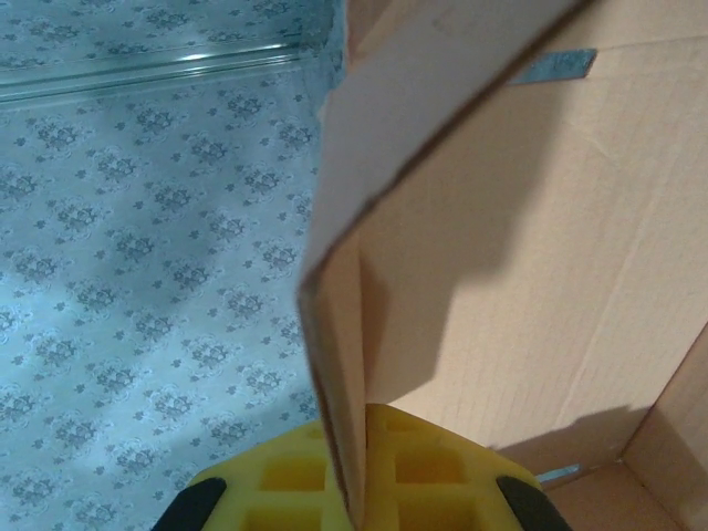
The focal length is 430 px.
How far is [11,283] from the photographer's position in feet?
1.897

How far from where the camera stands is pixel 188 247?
2.050 feet

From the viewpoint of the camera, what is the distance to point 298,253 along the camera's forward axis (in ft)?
2.150

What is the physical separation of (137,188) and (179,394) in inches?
11.82

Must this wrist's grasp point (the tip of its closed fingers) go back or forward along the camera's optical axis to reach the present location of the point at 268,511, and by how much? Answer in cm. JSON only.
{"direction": "back", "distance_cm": 3.4}

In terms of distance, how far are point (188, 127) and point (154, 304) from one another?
10.33 inches

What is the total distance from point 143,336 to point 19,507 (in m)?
0.266

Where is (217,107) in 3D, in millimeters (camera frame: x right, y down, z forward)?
(-206, -236, 641)

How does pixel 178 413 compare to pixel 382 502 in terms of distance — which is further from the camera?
pixel 178 413

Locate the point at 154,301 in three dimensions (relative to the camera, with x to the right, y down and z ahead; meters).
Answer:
(-0.287, 0.050, 0.613)

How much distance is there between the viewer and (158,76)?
615mm

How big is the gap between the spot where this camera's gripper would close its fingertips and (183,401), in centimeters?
59.8

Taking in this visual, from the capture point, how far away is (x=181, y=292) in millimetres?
621

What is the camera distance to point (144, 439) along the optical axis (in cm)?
60.2

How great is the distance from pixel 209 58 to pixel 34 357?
482mm

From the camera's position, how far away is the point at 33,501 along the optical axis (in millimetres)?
572

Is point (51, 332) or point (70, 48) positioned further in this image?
point (51, 332)

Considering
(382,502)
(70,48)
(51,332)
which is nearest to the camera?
(382,502)

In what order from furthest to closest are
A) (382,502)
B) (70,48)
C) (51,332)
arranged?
1. (51,332)
2. (70,48)
3. (382,502)

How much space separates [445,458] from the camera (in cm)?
7.1

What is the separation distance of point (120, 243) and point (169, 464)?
0.320 m

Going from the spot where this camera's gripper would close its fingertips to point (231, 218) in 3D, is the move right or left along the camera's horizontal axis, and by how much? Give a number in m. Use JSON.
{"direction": "left", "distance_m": 0.184}

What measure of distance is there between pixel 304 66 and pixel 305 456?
615 mm

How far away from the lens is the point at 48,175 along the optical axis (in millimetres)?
592

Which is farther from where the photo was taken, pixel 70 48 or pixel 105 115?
pixel 105 115

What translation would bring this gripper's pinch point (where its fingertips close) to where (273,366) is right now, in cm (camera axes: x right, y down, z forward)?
(-12.3, 11.4, 54.8)

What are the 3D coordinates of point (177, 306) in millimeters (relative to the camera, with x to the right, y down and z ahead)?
(-256, 59, 619)
